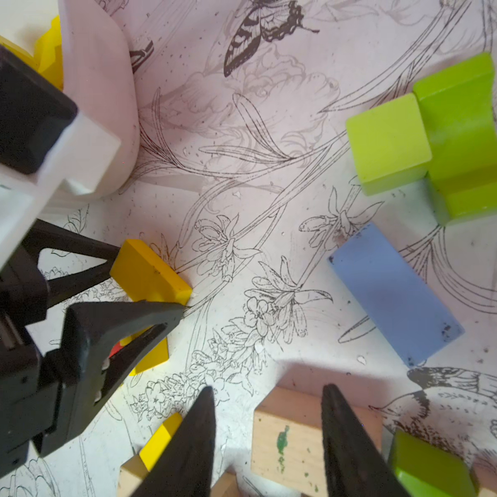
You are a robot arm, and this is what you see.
[request] If you widened the canvas to add room next to the tan block at (x=285, y=434) on the side away from the blue bar at (x=394, y=293), which edge would you extend, right or left?
[reply] Left.
[request] Reading the photo row by row from the top, which of the blue bar at (x=394, y=293) or the tan block at (x=285, y=434) would you reach first?
[reply] The blue bar.
